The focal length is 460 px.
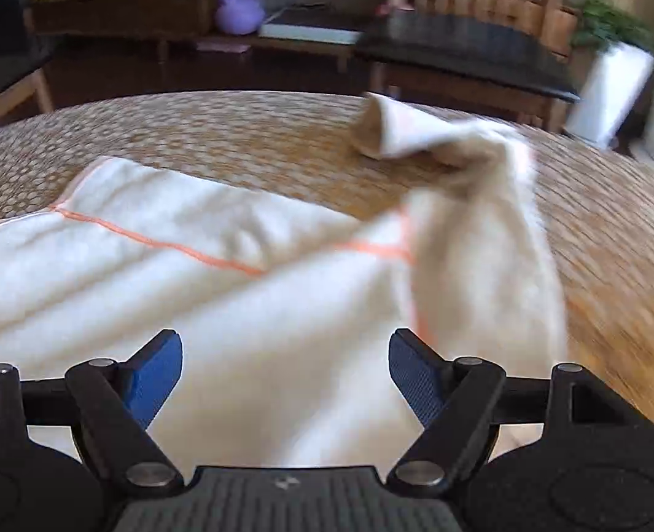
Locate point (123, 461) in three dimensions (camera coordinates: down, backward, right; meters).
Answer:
(0.030, -0.059, -0.029)

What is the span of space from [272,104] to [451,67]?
40.7cm

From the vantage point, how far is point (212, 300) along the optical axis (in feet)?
0.923

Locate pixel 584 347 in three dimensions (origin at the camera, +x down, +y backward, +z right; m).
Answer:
(0.058, -0.277, 0.176)

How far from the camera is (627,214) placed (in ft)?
1.253

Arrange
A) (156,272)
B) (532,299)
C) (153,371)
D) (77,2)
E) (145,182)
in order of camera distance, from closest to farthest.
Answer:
(153,371) < (532,299) < (156,272) < (145,182) < (77,2)

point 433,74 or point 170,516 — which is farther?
point 433,74

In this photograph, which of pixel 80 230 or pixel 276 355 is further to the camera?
pixel 80 230

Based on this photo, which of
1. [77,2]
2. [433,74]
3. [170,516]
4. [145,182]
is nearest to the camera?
[170,516]

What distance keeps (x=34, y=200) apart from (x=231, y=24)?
4.717 ft

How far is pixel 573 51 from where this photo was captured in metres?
1.199

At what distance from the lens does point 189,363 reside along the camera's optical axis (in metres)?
0.251

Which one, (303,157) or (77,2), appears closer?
(303,157)

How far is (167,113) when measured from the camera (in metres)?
0.480

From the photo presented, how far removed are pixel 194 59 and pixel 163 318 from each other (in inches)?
73.05

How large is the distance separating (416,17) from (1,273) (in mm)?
974

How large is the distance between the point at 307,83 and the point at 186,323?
154.8 cm

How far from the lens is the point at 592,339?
0.925 feet

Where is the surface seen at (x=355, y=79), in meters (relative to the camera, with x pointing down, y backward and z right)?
(-0.710, -1.661, 0.119)

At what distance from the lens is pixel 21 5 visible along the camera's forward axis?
1.691 metres

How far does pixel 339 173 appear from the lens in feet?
1.327

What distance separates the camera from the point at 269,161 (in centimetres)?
41.4

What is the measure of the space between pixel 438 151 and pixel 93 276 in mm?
301
